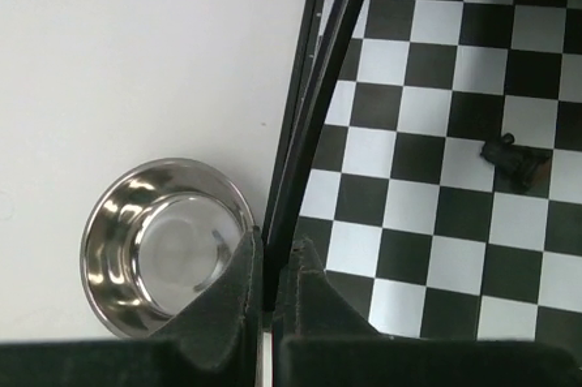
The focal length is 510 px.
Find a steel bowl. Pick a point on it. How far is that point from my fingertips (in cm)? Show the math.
Where the fingertips would meet: pixel (286, 251), depth ≈ 14.9 cm
Steel bowl: pixel (165, 229), depth ≈ 41.3 cm
Forward = object depth - fingertip depth = 41.3 - 14.9 = 26.4 cm
Right of the fingertips ≈ -11.0 cm
Down from the fingertips ≈ 1.6 cm
Distance = sqrt(forward^2 + right^2 + down^2) = sqrt(26.4^2 + (-11.0)^2 + 1.6^2) = 28.6 cm
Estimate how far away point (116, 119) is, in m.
0.44
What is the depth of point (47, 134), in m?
0.46
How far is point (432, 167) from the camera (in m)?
0.36
